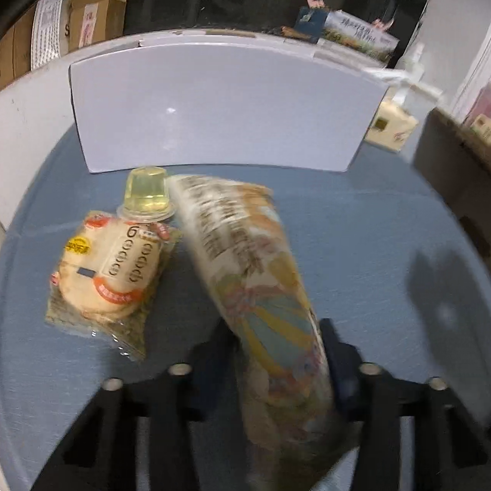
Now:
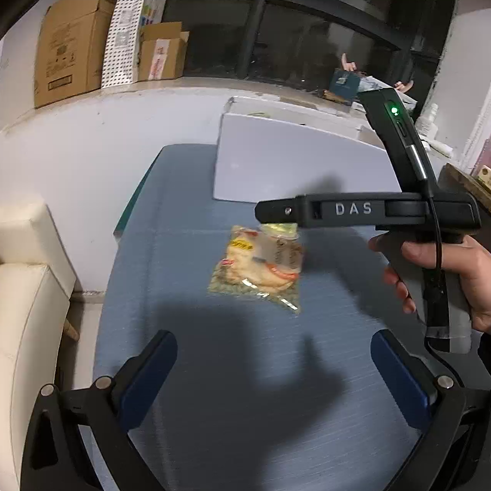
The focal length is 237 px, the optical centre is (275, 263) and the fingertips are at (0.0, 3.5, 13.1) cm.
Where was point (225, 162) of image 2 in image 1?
[86, 124]
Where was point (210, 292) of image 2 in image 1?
[45, 322]
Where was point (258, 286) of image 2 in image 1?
[87, 315]
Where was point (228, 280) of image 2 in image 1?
[60, 304]
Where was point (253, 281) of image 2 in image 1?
[77, 308]
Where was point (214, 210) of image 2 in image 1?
[84, 191]
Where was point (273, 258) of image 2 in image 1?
[110, 264]
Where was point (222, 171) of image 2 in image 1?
[85, 134]
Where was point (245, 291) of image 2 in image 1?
[76, 323]
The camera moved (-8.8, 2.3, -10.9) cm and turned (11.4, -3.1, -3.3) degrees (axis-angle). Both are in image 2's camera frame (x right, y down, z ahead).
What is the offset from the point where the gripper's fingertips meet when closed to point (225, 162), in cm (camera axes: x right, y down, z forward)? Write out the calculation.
In image 1: (86, 124)
Lens distortion: too large to triangulate
Depth ≈ 26.6 cm
Right of the camera ≈ -6.2 cm
Down from the camera ≈ -12.3 cm
From the fingertips = (right, down, depth) - fingertips = (-6.2, -12.3, 26.6) - (0.0, 3.5, 13.1) = (-6.2, -15.8, 13.5) cm
Is that point where the fingertips would close? no
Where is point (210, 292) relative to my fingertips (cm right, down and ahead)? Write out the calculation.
In image 1: (45, 322)
Lens distortion: too large to triangulate
Depth ≈ 20.3 cm
Right of the camera ≈ -5.8 cm
Down from the camera ≈ 2.6 cm
From the fingertips = (right, down, depth) - fingertips = (-5.8, 2.6, 20.3) - (0.0, 3.5, 13.1) = (-5.8, -0.9, 7.2) cm
Is that point where the fingertips would close? no
